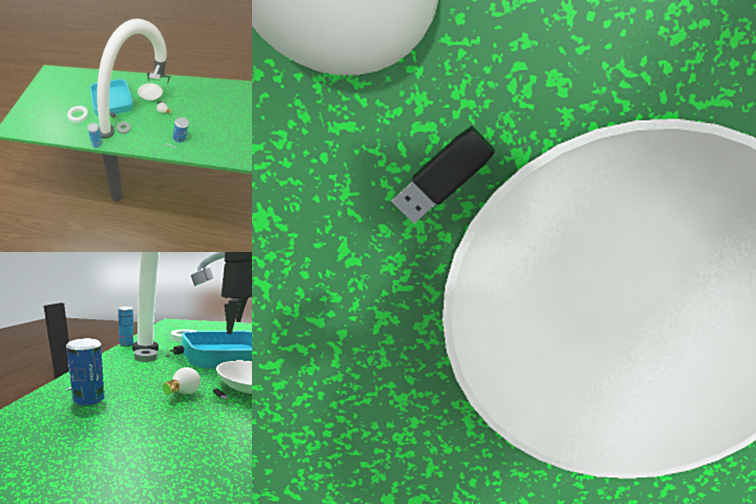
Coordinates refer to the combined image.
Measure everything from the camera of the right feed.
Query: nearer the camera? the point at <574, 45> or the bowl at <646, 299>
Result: The point at <574, 45>
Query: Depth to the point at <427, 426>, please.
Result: 0.275 m
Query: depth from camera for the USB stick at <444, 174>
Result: 0.218 m
